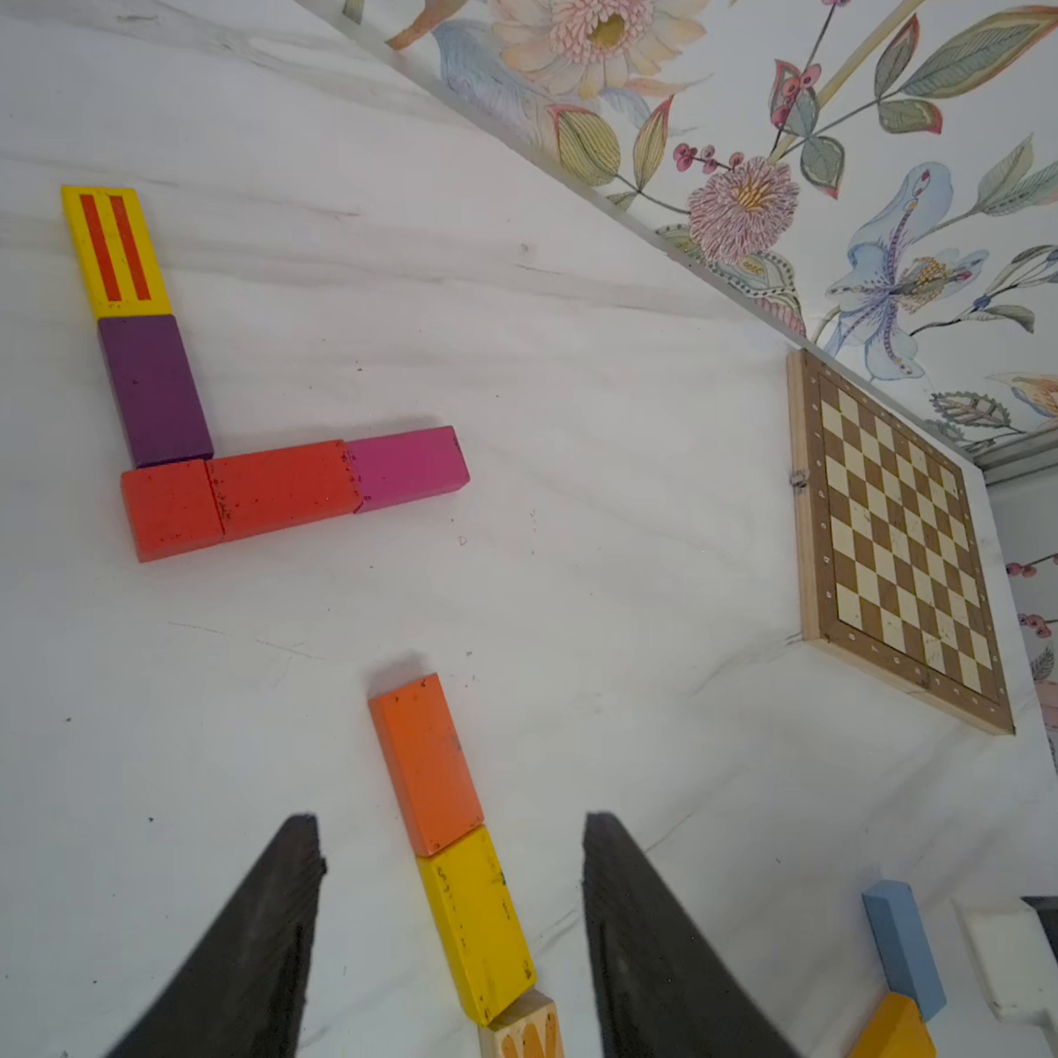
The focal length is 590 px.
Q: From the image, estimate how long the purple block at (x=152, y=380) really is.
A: 5.9 centimeters.
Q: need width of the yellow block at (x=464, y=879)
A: 3.1 centimeters.
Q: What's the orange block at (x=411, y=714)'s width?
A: 3.1 centimeters.
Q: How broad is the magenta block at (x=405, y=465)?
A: 3.0 centimeters.
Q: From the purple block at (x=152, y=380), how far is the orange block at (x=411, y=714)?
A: 16.1 centimeters.
